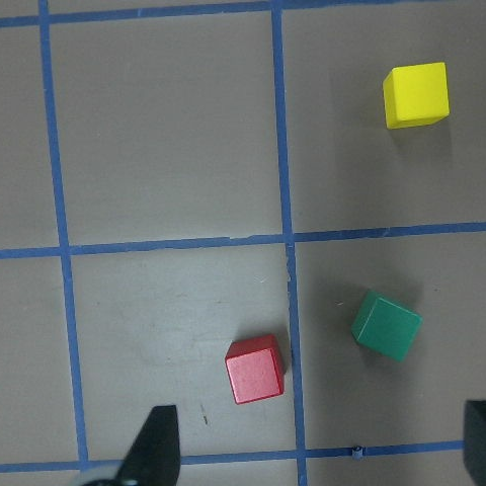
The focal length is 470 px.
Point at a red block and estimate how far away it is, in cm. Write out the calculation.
Location: (254, 367)
Edges: (248, 340), (262, 398)
Size in pixels = sqrt((262 - 248)^2 + (398 - 340)^2) = 60 px
True size: about 6.0 cm
Distance from the camera = focal length * true size / size in pixels = 470 * 6.0 / 60 = 47.0 cm
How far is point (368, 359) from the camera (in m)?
0.514
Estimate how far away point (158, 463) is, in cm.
11.5
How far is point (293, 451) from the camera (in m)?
0.527
